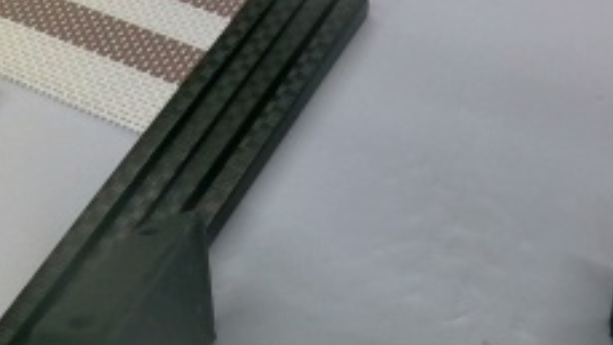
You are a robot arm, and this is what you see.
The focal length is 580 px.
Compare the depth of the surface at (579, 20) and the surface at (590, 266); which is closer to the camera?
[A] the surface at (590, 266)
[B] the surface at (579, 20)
[A]
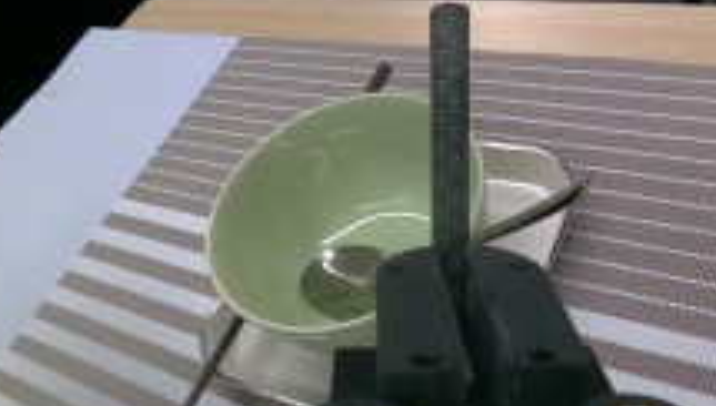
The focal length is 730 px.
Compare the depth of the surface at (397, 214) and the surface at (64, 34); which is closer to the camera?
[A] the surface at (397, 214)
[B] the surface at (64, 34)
[A]
